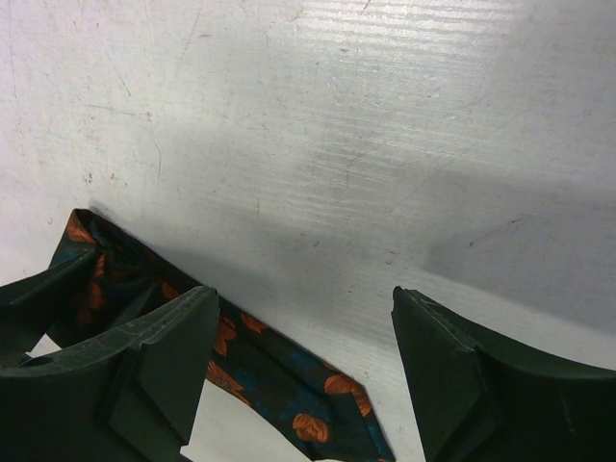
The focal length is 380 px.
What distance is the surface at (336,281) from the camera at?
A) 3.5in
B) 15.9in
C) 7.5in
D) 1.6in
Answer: C
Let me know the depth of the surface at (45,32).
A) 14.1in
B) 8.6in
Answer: B
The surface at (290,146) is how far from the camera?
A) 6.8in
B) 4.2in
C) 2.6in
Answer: A
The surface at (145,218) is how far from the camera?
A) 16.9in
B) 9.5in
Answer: B
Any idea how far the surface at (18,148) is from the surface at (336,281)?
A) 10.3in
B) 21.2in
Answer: A
